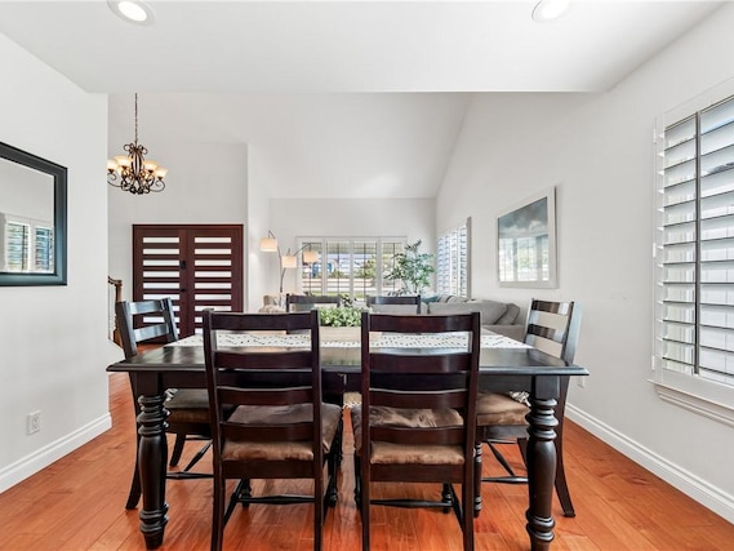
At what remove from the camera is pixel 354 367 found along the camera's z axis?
4.86ft

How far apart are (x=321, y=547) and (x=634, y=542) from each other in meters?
1.32

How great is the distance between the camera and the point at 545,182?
11.4 feet

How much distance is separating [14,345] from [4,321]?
15cm

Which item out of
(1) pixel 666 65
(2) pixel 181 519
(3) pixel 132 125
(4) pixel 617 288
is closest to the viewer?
(2) pixel 181 519

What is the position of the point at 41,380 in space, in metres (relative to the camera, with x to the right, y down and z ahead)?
(-1.94, 0.62, 2.19)

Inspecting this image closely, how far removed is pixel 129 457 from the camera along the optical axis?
2.34 m

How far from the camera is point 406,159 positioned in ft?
22.1

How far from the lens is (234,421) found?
1622mm

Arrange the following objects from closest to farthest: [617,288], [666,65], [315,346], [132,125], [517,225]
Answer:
[315,346] → [666,65] → [617,288] → [517,225] → [132,125]

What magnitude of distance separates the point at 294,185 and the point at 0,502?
6.20 m

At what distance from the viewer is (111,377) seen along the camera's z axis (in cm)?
422

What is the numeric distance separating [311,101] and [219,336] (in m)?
4.29

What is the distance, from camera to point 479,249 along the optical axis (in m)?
5.25

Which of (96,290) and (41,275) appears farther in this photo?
(96,290)

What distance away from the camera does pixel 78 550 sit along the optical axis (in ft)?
5.02

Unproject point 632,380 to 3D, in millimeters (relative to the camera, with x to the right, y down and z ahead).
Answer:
(1636, 645, 2409)

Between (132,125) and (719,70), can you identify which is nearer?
(719,70)

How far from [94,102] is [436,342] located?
2861 mm

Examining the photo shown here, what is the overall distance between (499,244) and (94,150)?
397 cm

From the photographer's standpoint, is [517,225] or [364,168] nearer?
[517,225]

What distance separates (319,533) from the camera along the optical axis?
1436 millimetres

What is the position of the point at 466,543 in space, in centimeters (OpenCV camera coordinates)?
(37, 101, 144)
